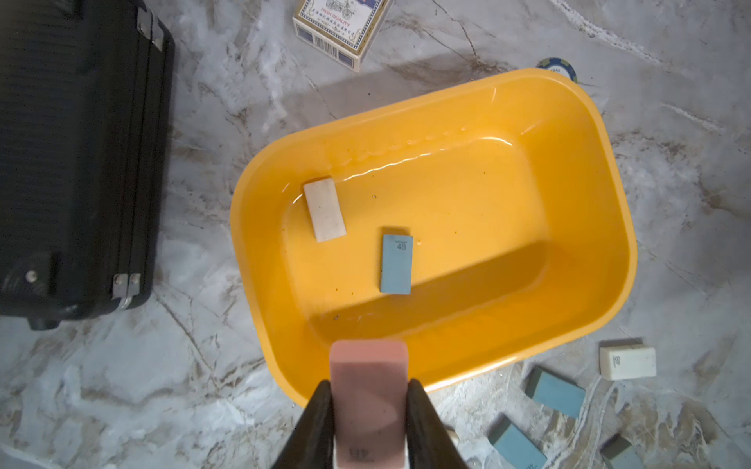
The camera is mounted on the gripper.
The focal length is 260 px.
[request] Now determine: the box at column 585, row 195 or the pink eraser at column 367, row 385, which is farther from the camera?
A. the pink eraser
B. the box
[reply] B. the box
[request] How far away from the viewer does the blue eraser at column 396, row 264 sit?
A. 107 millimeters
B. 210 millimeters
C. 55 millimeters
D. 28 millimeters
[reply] B. 210 millimeters
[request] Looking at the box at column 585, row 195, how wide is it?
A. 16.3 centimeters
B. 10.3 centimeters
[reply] A. 16.3 centimeters
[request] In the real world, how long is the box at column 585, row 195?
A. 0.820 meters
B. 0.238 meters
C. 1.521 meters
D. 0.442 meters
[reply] B. 0.238 meters
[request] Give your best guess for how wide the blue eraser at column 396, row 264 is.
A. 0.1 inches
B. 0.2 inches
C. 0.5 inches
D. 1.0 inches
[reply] D. 1.0 inches
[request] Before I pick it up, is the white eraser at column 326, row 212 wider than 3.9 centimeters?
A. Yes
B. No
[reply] B. No
